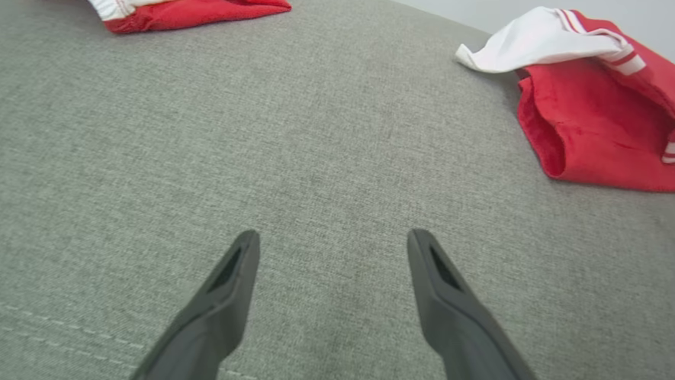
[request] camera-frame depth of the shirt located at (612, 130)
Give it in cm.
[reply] 24.4 centimetres
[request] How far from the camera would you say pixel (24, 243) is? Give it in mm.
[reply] 139 millimetres
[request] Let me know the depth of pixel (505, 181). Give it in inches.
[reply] 8.2 inches
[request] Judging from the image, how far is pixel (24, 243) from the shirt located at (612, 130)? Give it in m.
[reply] 0.327 metres
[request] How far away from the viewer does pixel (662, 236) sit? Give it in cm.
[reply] 21.0 centimetres
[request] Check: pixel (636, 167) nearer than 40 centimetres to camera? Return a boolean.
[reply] True
